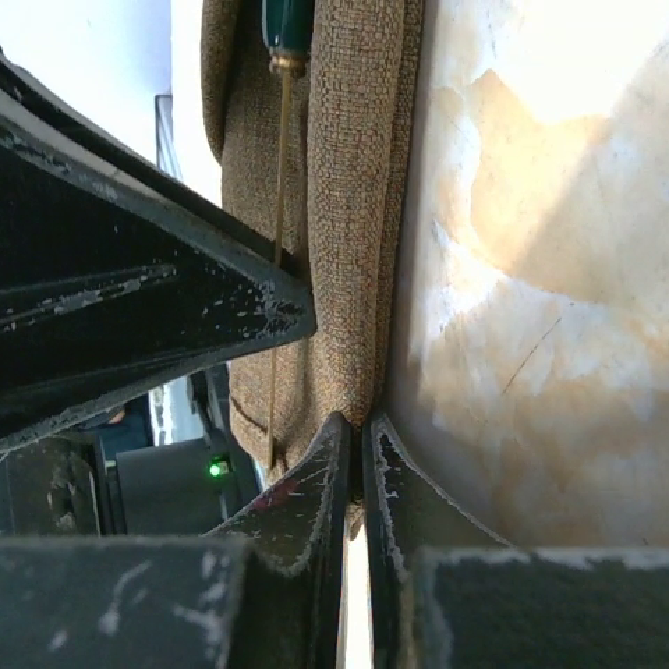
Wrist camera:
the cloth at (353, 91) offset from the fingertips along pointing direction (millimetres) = 25
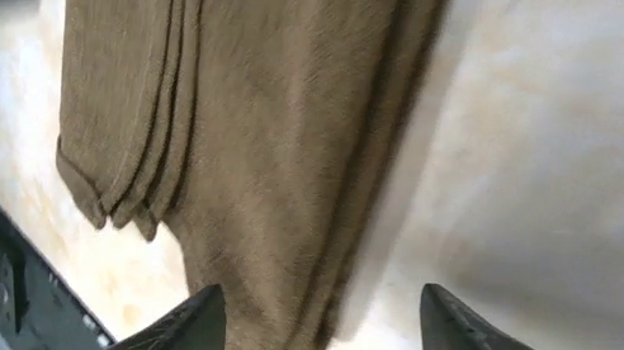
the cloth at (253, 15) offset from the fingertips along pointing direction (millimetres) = 77
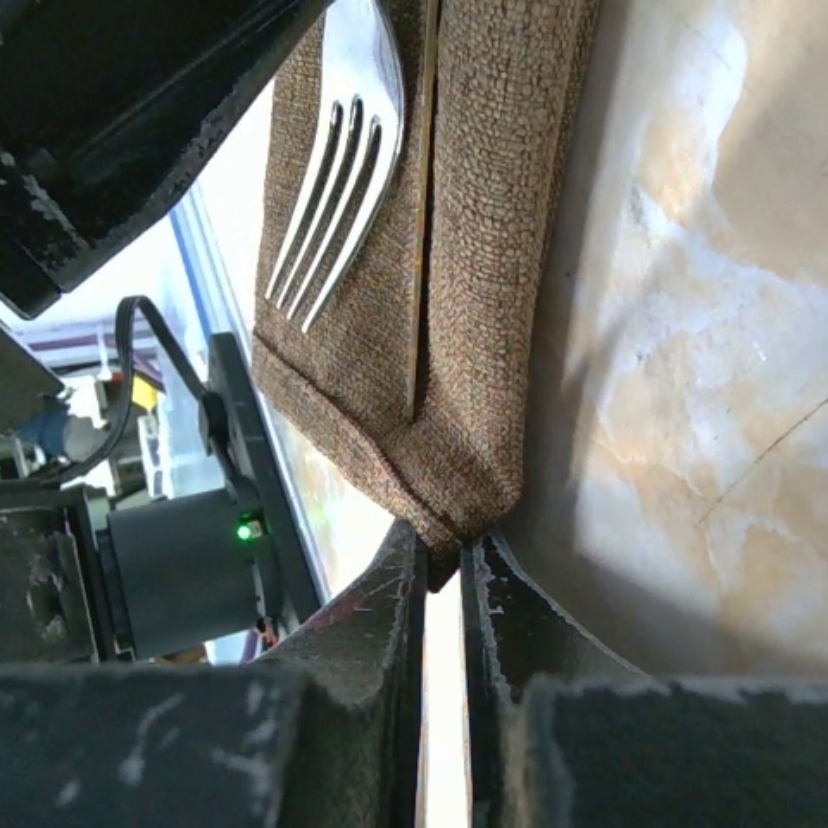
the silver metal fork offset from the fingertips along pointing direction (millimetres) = 37
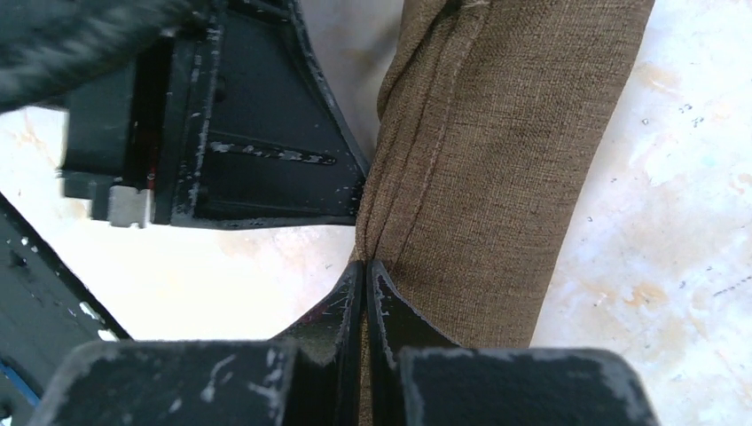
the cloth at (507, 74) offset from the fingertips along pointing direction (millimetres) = 49
